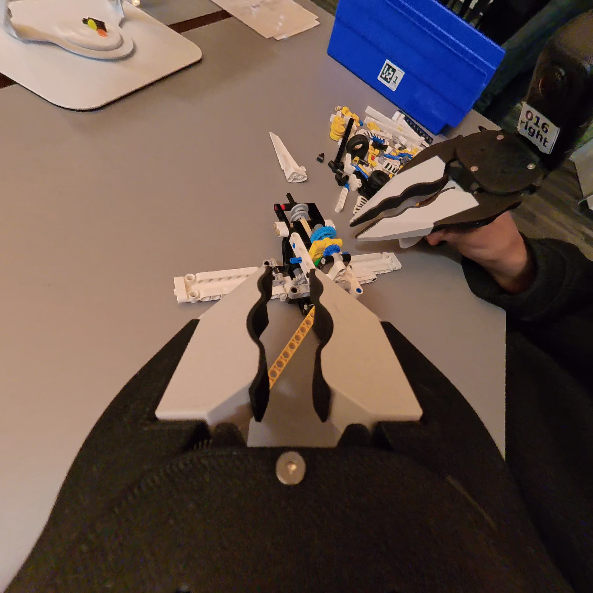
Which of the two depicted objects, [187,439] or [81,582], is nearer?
[81,582]

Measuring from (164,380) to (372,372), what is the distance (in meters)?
0.060

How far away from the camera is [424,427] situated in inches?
2.43

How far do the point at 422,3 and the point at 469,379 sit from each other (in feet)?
2.355

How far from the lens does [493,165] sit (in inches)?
8.64

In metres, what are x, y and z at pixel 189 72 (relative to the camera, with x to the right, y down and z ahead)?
(-0.142, -0.296, 0.332)

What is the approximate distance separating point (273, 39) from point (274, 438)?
61.7 centimetres

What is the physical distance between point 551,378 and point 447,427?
0.307 meters

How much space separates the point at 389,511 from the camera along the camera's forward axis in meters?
0.044

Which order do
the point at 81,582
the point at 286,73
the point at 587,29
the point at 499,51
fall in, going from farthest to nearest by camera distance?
1. the point at 499,51
2. the point at 286,73
3. the point at 587,29
4. the point at 81,582

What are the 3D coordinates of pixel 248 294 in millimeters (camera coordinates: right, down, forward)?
(-21, -1, 110)

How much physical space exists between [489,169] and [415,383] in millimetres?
240

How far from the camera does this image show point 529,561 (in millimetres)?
42

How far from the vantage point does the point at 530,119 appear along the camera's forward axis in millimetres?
201

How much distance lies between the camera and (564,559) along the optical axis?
7.83 inches

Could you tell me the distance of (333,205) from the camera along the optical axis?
0.309 m

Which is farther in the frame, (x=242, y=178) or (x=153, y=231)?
(x=242, y=178)

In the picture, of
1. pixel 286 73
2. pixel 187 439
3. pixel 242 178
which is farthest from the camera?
pixel 286 73

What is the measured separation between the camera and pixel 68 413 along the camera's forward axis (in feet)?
0.504

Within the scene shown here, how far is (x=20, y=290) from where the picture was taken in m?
0.173

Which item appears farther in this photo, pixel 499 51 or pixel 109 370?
pixel 499 51

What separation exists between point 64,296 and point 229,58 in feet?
1.348

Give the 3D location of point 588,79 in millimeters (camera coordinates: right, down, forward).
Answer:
(171, -127, 148)
